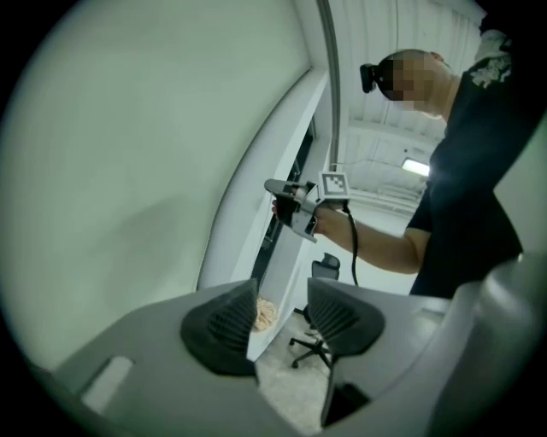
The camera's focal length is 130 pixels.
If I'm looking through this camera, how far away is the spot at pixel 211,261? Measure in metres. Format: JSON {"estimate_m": 0.32}
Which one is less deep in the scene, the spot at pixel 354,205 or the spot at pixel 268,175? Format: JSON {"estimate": "spot at pixel 268,175"}
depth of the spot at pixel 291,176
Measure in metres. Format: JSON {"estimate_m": 1.24}
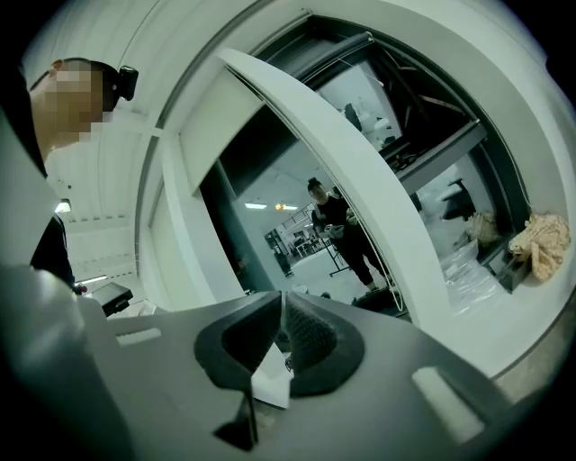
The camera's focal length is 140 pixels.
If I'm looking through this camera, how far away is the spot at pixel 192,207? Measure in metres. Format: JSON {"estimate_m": 0.74}
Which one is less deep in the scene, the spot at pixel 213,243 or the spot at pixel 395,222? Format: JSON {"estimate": "spot at pixel 395,222"}
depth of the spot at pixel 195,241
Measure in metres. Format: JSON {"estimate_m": 0.67}
